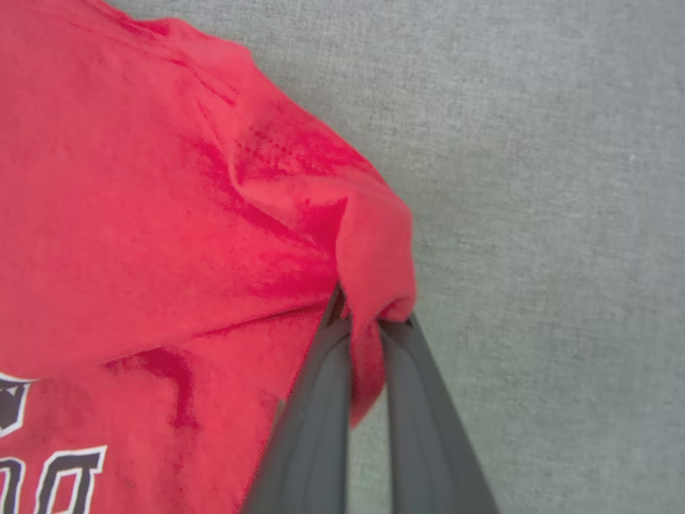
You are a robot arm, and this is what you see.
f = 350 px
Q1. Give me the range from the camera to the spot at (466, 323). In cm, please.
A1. Close to 14.3 centimetres.

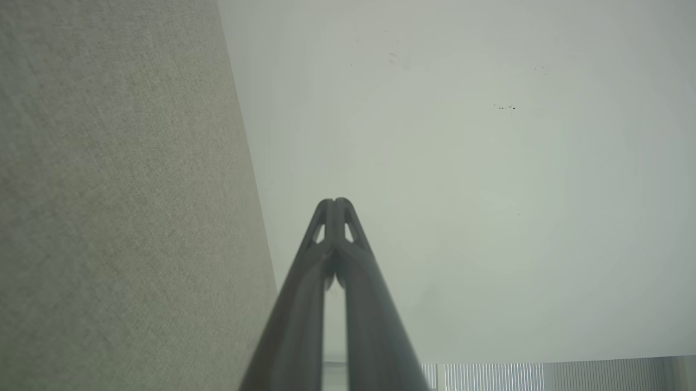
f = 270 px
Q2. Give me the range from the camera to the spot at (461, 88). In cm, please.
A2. Close to 54.2 centimetres.

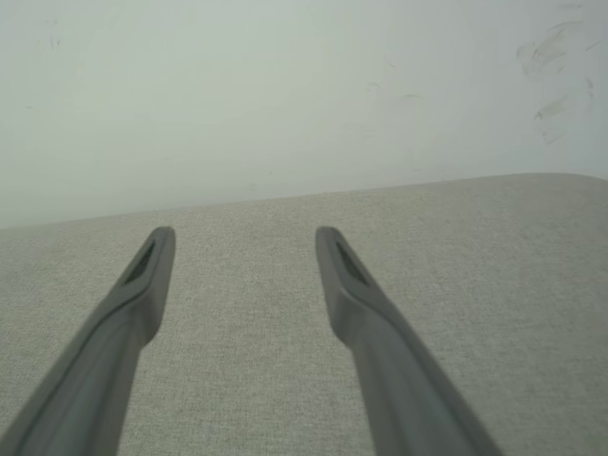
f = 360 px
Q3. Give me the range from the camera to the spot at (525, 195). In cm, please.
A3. Close to 43.5 centimetres.

